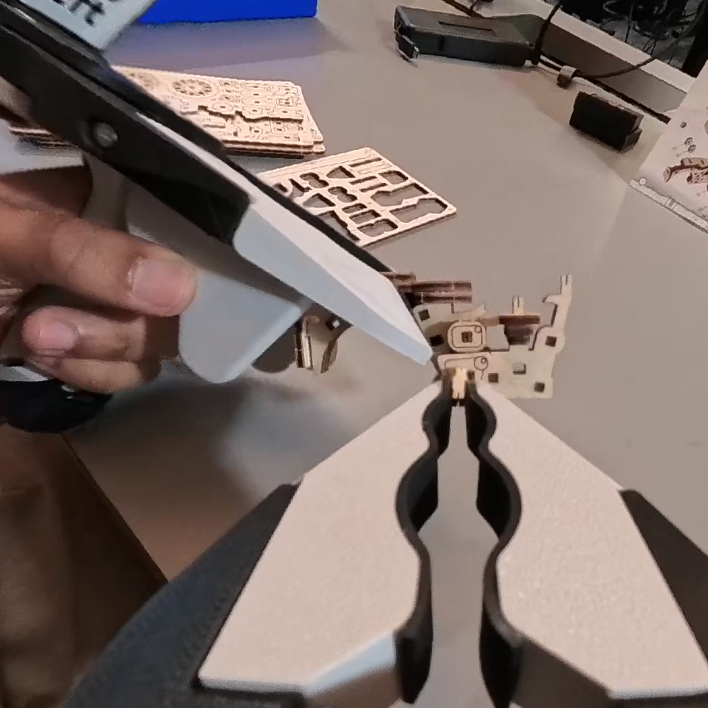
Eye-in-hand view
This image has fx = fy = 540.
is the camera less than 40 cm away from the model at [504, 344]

Yes.

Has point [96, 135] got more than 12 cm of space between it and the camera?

Yes.

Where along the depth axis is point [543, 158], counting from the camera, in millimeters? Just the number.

443

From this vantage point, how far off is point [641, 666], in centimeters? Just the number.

6

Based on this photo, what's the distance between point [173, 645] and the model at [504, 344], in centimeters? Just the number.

13

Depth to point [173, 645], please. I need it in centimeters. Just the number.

7

